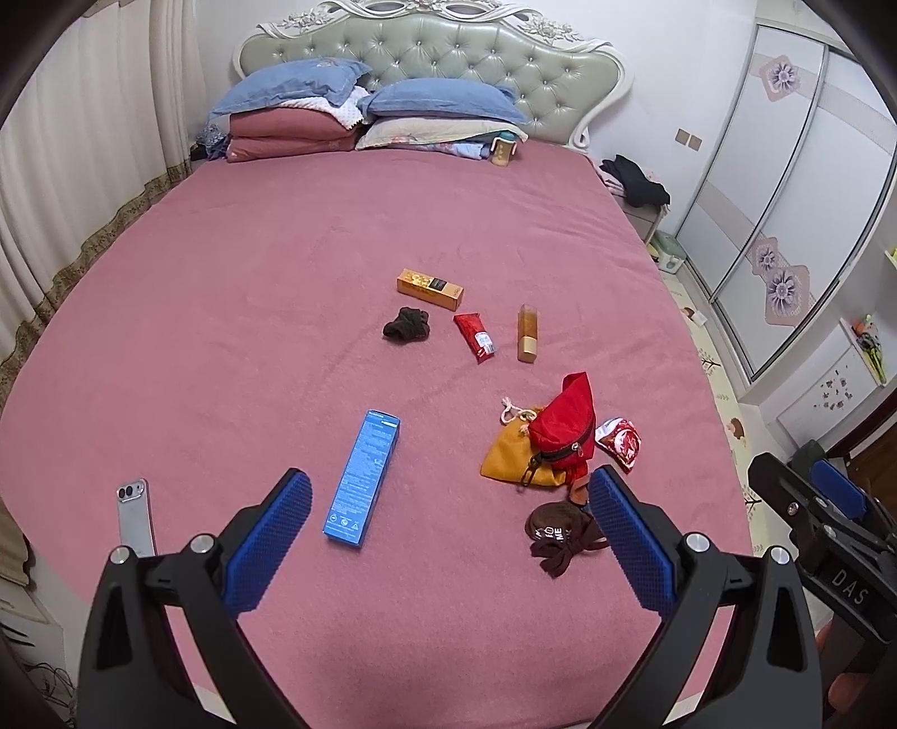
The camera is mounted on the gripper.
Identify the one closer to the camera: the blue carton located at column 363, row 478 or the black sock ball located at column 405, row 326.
blue carton
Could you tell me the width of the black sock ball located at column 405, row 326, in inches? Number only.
3.0
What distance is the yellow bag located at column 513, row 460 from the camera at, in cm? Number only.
45.1
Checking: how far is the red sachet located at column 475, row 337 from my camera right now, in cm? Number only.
58.9
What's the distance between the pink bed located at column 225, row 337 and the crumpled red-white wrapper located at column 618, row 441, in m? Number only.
0.715
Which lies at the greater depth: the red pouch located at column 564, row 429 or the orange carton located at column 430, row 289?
orange carton
